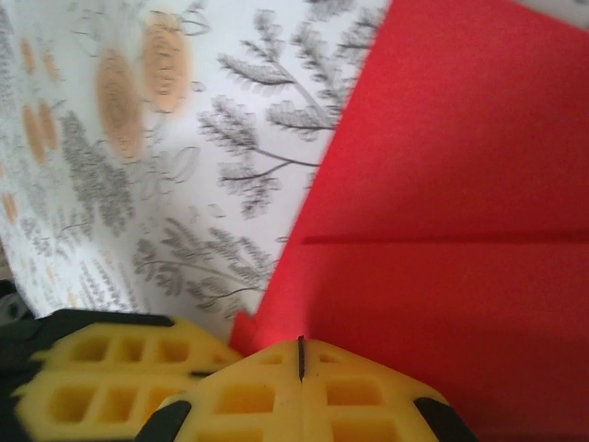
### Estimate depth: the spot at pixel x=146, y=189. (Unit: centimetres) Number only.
14.3

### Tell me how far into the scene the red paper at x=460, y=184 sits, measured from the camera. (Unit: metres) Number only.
0.060

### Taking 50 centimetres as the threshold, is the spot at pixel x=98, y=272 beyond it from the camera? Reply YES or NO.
NO.

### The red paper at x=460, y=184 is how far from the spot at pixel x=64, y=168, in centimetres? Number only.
22.6

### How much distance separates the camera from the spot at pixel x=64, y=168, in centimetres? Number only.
21.1

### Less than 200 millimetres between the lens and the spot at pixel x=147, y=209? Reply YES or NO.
YES.

